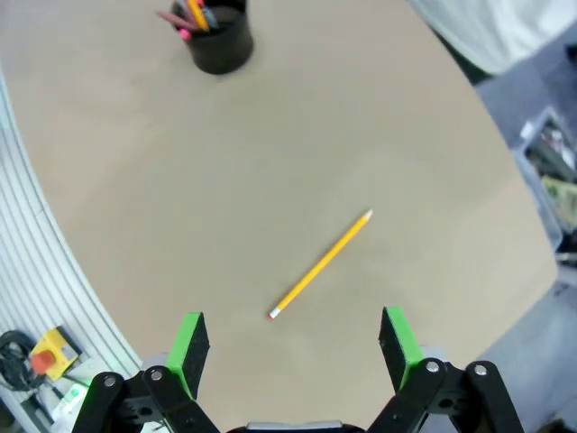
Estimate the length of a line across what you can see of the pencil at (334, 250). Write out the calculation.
True span ≈ 18.2 cm
Opposite edges: (269, 318), (372, 211)
Span in the image = √((372 − 269)² + (318 − 211)²) = 149 px
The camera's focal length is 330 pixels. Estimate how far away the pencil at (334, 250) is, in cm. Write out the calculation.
Depth = focal length × true span ÷ span in the image = 330 × 18.2 ÷ 149 = 40.3 cm
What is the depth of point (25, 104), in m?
0.374
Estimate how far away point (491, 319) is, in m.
0.407
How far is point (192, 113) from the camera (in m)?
0.384
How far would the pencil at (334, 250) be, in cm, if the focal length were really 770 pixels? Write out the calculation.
Depth = focal length × true span ÷ span in the image = 770 × 18.2 ÷ 149 = 94.1 cm
